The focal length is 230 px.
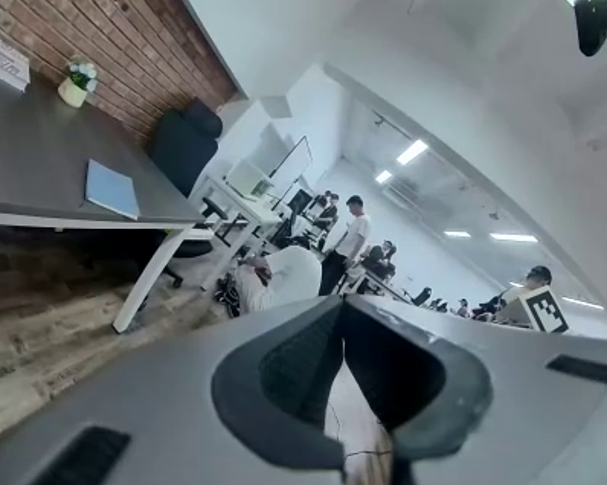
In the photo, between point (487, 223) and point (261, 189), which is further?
point (487, 223)

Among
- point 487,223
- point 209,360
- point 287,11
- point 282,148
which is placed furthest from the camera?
point 487,223

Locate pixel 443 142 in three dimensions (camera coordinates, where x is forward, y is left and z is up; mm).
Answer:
(1498, -1110, 760)

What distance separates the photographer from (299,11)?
111.7 cm

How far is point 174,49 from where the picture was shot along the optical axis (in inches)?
35.63

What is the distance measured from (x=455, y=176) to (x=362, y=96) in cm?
300.4

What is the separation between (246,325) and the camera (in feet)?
0.296

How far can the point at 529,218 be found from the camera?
145.9 cm

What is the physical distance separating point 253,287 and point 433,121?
1.868 metres

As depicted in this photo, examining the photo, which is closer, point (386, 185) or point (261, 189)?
point (261, 189)

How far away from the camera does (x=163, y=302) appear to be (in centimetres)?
143.8

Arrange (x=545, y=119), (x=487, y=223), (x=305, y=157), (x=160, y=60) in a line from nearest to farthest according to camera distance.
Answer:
(x=160, y=60)
(x=545, y=119)
(x=305, y=157)
(x=487, y=223)

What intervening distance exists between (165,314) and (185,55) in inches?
60.34

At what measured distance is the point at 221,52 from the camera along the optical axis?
1.024 metres

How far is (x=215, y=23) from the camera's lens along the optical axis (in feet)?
2.721

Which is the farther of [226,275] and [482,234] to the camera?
[482,234]

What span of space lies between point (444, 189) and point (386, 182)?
4.446 ft

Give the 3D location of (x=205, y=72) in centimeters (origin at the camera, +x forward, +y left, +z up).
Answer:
(119.4, 68.5, 105.5)

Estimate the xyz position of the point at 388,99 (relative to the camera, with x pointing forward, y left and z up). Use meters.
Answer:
(1.518, -0.668, 1.128)

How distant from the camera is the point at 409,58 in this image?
57.08 inches

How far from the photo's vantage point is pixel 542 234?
1497 millimetres

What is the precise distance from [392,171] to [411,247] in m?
1.827

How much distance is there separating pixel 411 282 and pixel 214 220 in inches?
162.43
